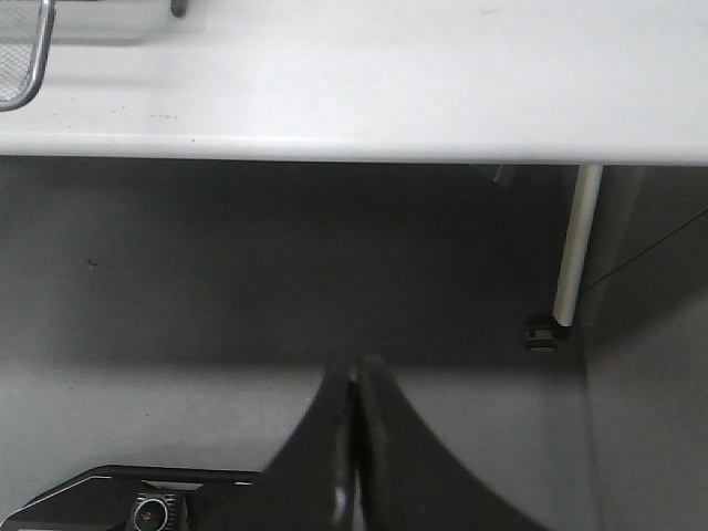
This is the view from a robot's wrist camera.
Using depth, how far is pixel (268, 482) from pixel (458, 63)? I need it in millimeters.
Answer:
Estimated: 405 mm.
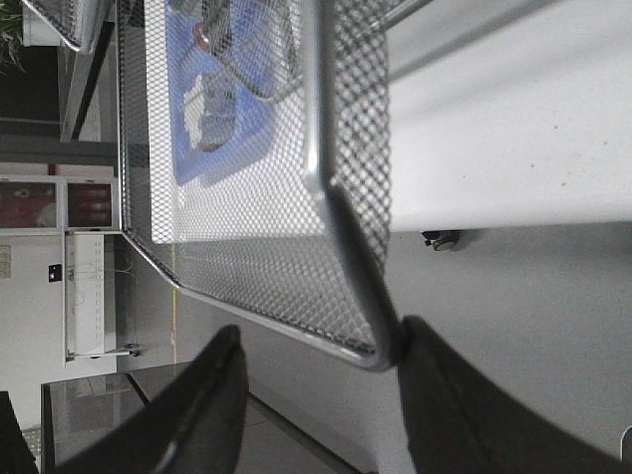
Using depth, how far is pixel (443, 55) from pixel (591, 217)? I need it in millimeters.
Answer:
Estimated: 114 mm.
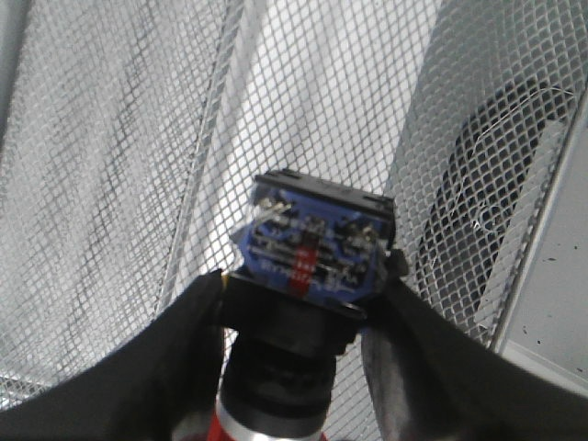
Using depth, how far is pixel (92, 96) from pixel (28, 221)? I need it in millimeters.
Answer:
Estimated: 78 mm.
